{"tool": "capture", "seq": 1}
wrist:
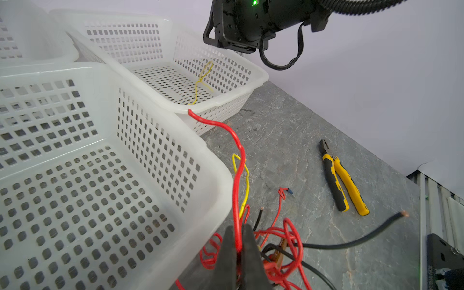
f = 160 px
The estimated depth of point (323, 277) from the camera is 21 cm.
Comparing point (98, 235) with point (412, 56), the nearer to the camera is point (98, 235).
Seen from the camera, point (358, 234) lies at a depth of 27 cm.
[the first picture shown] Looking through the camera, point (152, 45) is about 44 cm away.
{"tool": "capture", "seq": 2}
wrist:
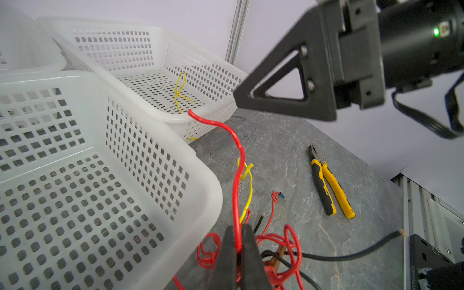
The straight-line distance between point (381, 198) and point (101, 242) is 53 cm.
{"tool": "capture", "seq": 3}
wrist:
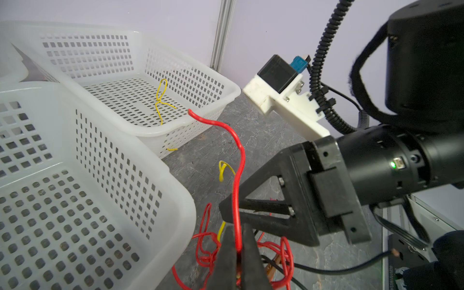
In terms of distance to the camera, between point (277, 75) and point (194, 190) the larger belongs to point (194, 190).
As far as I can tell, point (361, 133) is 13 cm from the camera.
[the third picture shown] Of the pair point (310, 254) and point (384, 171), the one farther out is point (310, 254).
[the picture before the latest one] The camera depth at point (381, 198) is 38 cm.
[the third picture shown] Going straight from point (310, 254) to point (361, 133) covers 22 cm.
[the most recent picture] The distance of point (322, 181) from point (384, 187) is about 5 cm.
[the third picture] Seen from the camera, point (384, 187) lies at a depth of 11 cm.
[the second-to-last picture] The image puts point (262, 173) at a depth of 33 cm.
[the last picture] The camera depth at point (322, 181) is 10 cm.
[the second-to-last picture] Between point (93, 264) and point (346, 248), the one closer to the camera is point (93, 264).
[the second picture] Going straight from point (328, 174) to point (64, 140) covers 47 cm.
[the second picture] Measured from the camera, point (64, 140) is 23 cm away.
